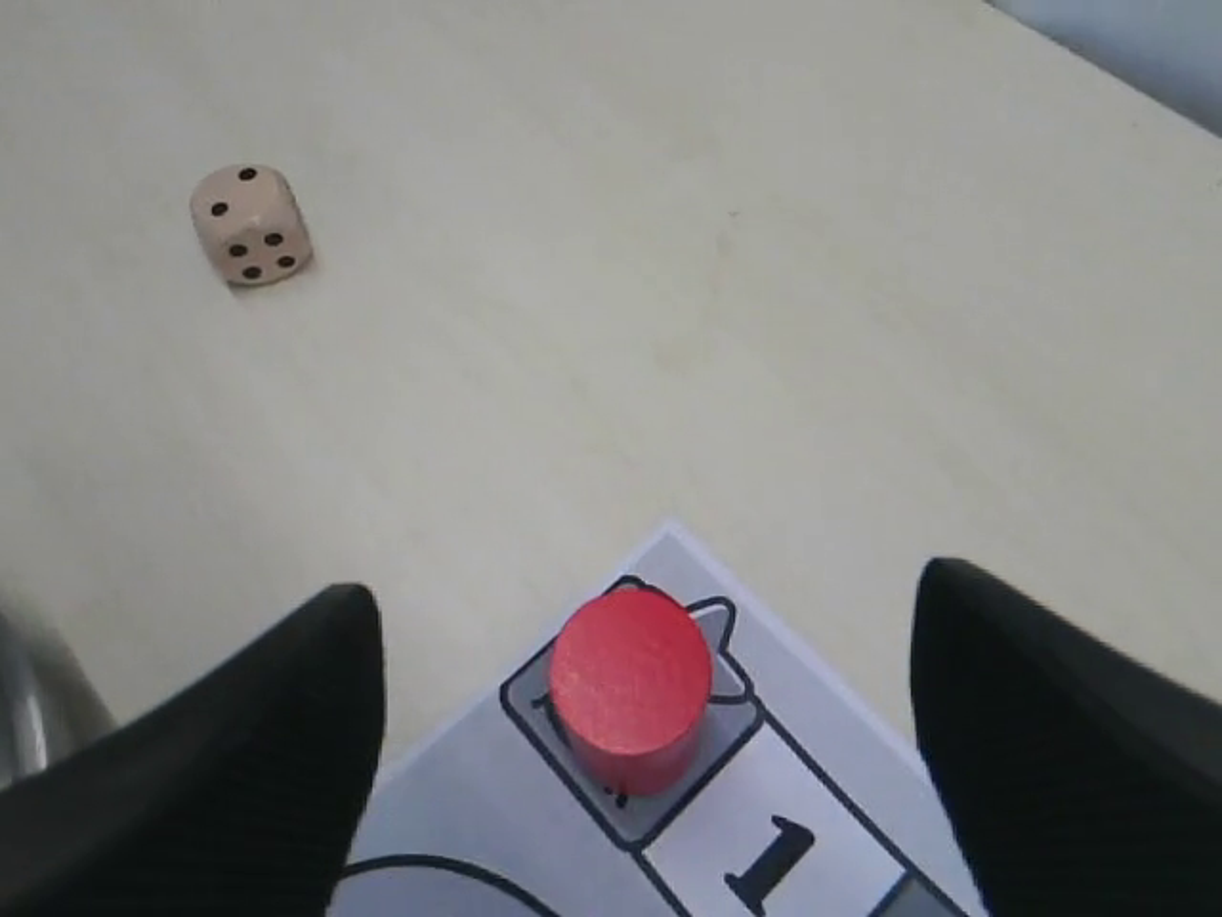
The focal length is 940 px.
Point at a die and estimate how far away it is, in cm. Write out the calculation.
Pixel: (249, 220)
Endpoints: (226, 166), (272, 281)
Apparent size = sqrt((272 - 226)**2 + (281 - 166)**2) = 124 px
True size ~ 3.9 cm
Depth = focal length * true size / apparent size = 940 * 3.9 / 124 = 29.6 cm
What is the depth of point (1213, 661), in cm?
24.6
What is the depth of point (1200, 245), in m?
0.32
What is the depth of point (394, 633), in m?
0.26
